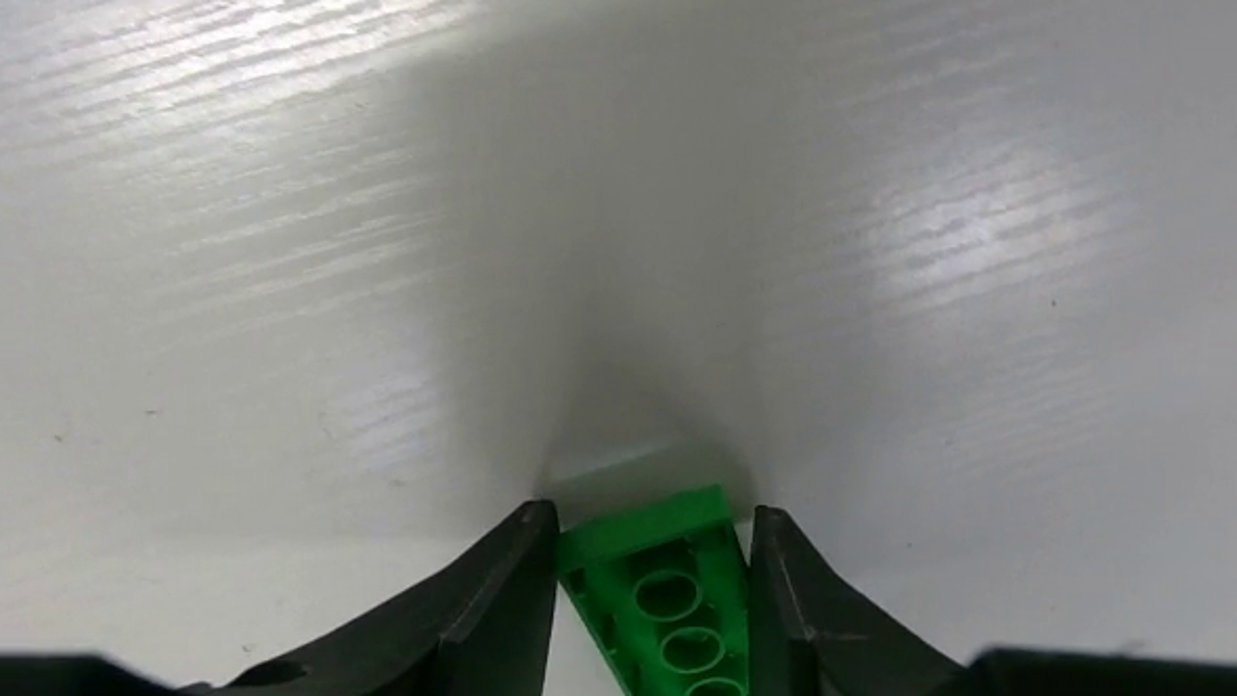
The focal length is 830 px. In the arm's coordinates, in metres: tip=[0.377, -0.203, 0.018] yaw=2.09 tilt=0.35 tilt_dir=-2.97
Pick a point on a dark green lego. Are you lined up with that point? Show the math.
Dark green lego: at (655, 573)
Where the gripper would land: (637, 525)
Offset right in the image ≈ 0.002 m
Offset up in the image ≈ -0.005 m
Image right, in the arm's axes = (cos(yaw), sin(yaw)) = (cos(2.09), sin(2.09)) = (-0.496, 0.868)
Image up, in the arm's axes = (-sin(yaw), cos(yaw)) = (-0.868, -0.496)
Move = offset right × image right + offset up × image up = 0.002 × (-0.496, 0.868) + (-0.005) × (-0.868, -0.496) = (0.003, 0.004) m
Goal = tip + move = (0.377, -0.203) + (0.003, 0.004) = (0.380, -0.199) m
Length of the move = √(0.003² + 0.004²) = 0.005 m
Lined up (within 0.02 m)? 0.005 < 0.02, so yes
